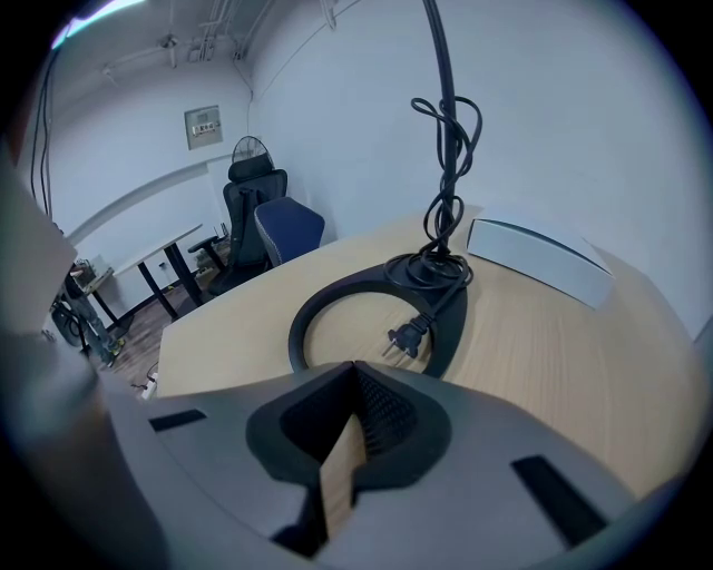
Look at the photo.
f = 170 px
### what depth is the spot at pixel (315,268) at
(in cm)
25.5 centimetres.

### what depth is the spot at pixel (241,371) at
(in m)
0.121 metres.

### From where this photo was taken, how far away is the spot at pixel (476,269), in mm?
216 millimetres.

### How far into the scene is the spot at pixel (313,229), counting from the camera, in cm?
85.6 centimetres.

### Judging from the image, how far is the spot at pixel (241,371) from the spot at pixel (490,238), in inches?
13.6 inches.

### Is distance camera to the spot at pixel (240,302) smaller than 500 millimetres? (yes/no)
Yes.

